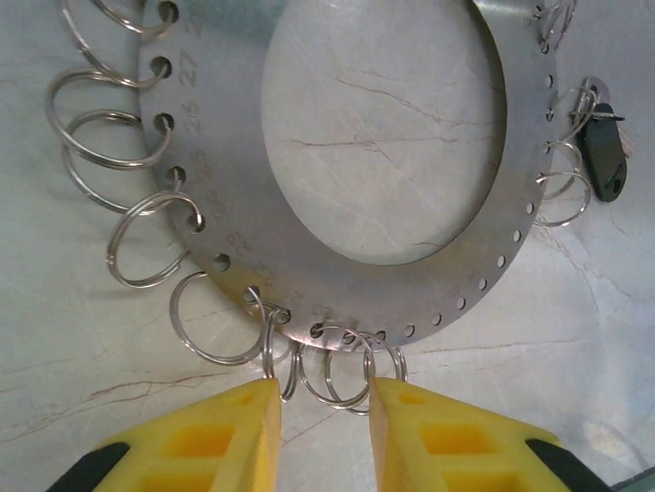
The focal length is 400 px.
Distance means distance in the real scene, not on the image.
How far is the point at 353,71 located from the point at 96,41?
0.205 feet

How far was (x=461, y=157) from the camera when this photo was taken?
0.442ft

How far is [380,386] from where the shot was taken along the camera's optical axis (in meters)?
0.083

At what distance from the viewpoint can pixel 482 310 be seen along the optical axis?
152 millimetres

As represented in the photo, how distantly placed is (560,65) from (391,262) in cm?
10.6

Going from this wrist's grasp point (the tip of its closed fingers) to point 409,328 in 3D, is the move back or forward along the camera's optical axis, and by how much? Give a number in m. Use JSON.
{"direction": "forward", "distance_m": 0.043}

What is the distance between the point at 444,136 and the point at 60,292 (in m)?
0.115

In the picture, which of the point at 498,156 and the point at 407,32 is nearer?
the point at 407,32

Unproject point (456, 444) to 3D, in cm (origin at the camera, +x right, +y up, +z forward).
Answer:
(2.5, -3.6, 7.3)

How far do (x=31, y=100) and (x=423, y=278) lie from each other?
114 millimetres

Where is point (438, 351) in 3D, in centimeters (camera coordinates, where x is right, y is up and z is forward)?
(4.2, -3.7, 14.3)

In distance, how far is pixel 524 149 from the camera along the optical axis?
15.0 centimetres

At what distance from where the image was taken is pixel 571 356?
0.187 meters

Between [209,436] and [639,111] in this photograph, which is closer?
[209,436]

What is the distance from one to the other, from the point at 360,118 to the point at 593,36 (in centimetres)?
11.9

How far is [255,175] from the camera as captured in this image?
101 millimetres

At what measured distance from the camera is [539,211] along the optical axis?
0.160 meters

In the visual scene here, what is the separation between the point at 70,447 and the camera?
9.0 centimetres

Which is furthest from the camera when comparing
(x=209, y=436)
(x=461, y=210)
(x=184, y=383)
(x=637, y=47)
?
(x=637, y=47)

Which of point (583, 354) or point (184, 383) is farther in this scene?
point (583, 354)

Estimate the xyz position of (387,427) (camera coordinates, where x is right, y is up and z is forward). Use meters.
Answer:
(0.012, -0.032, 0.072)

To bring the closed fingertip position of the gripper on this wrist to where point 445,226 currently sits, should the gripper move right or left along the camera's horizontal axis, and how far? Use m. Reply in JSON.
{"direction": "right", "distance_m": 0.041}

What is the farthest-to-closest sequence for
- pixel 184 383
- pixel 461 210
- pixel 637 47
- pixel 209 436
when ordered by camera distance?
pixel 637 47 → pixel 461 210 → pixel 184 383 → pixel 209 436

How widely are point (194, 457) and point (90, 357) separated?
4.4cm

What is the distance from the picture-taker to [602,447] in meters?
0.215

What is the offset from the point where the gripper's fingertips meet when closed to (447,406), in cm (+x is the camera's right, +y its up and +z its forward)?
(2.3, 0.5, -1.8)

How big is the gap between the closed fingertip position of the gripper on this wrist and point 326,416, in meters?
0.035
